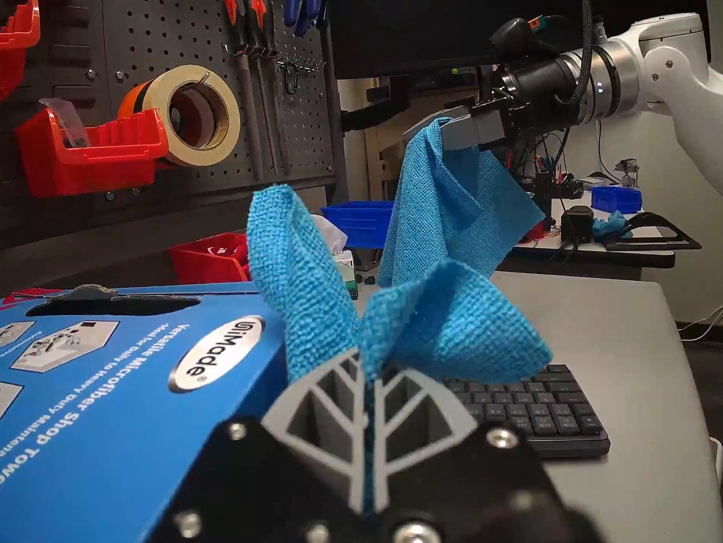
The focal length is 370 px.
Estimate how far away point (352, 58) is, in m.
0.59
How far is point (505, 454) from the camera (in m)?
0.07
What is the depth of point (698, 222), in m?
1.83
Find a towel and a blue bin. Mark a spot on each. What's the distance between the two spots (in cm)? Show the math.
Towel: at (459, 208), depth ≈ 34.5 cm
Blue bin: at (607, 197), depth ≈ 129.6 cm
Offset in the image plane ≈ 79.5 cm
Depth offset = 129.6 − 34.5 = 95.1 cm
Distance = √(offset in the image plane² + depth offset²) = √(79.5² + 95.1²) = 124.0 cm
